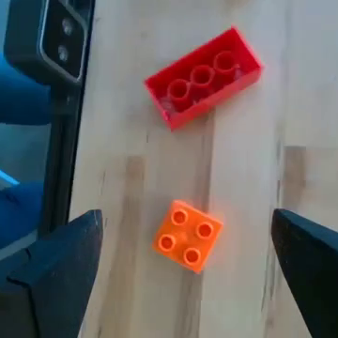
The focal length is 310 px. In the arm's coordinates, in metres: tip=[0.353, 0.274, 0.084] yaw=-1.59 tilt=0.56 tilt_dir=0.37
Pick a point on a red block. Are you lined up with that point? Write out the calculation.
Red block: pixel (203, 75)
Spot straight below the gripper: (208, 220)
Error right in the picture ~ -0.001 m
Error up in the picture ~ 0.088 m
Picture right, in the arm's axes = (cos(yaw), sin(yaw)) = (cos(-1.59), sin(-1.59)) = (-0.019, -1.000)
Picture up, in the arm's axes = (-sin(yaw), cos(yaw)) = (1.000, -0.019)
Move = error right * picture right + error up * picture up = -0.001 * (-0.019, -1.000) + 0.088 * (1.000, -0.019) = (0.088, -0.001) m
Target = tip + move = (0.353, 0.274) + (0.088, -0.001) = (0.441, 0.273) m
Length of the move = sqrt(0.088**2 + (-0.001)**2) = 0.088 m
Lined up (within 0.02 m)? 0.088 >= 0.02, so no
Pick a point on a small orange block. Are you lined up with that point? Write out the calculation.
Small orange block: pixel (189, 236)
Spot straight below the gripper: (208, 220)
Error right in the picture ~ -0.011 m
Error up in the picture ~ -0.008 m
Picture right, in the arm's axes = (cos(yaw), sin(yaw)) = (cos(-1.59), sin(-1.59)) = (-0.019, -1.000)
Picture up, in the arm's axes = (-sin(yaw), cos(yaw)) = (1.000, -0.019)
Move = error right * picture right + error up * picture up = -0.011 * (-0.019, -1.000) + (-0.008) * (1.000, -0.019) = (-0.008, 0.011) m
Target = tip + move = (0.353, 0.274) + (-0.008, 0.011) = (0.345, 0.285) m
Length of the move = sqrt((-0.008)**2 + 0.011**2) = 0.014 m
Lined up (within 0.02 m)? 0.014 < 0.02, so yes
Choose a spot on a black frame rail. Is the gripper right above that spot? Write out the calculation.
Black frame rail: pixel (67, 141)
Spot straight below the gripper: (208, 220)
Error right in the picture ~ -0.099 m
Error up in the picture ~ 0.055 m
Picture right, in the arm's axes = (cos(yaw), sin(yaw)) = (cos(-1.59), sin(-1.59)) = (-0.019, -1.000)
Picture up, in the arm's axes = (-sin(yaw), cos(yaw)) = (1.000, -0.019)
Move = error right * picture right + error up * picture up = -0.099 * (-0.019, -1.000) + 0.055 * (1.000, -0.019) = (0.057, 0.098) m
Target = tip + move = (0.353, 0.274) + (0.057, 0.098) = (0.410, 0.372) m
Length of the move = sqrt(0.057**2 + 0.098**2) = 0.113 m
Lined up (within 0.02 m)? 0.113 >= 0.02, so no
